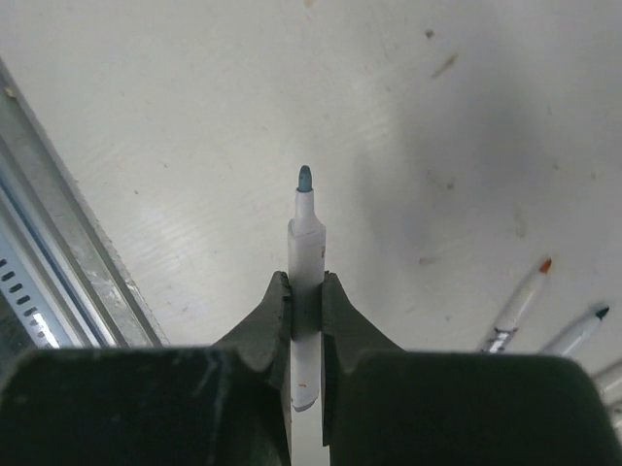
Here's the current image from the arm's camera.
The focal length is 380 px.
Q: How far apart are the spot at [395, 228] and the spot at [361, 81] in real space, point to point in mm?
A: 78
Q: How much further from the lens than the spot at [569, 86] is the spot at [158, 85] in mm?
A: 49
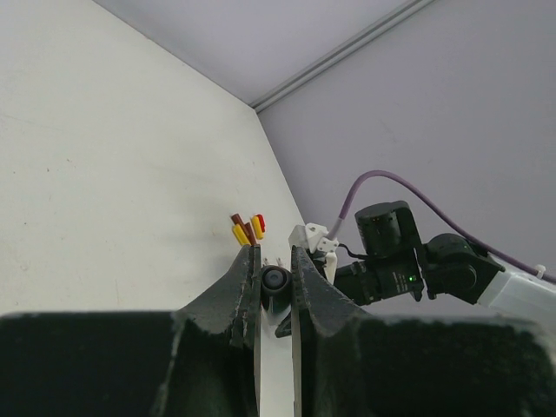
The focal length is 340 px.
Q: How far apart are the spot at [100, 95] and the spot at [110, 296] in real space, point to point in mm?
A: 253
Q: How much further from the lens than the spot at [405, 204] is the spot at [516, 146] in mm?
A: 304
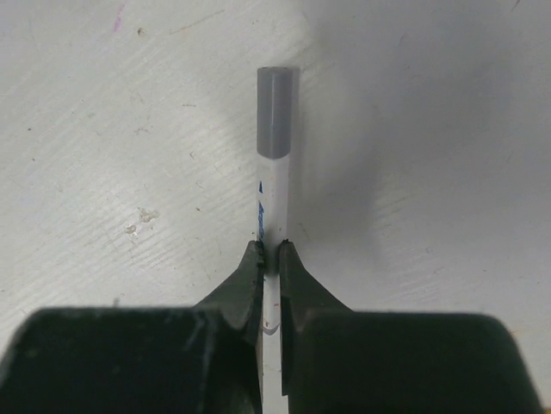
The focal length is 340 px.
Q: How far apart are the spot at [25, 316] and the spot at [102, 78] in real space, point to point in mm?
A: 166
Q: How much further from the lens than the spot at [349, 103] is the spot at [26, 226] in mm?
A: 53
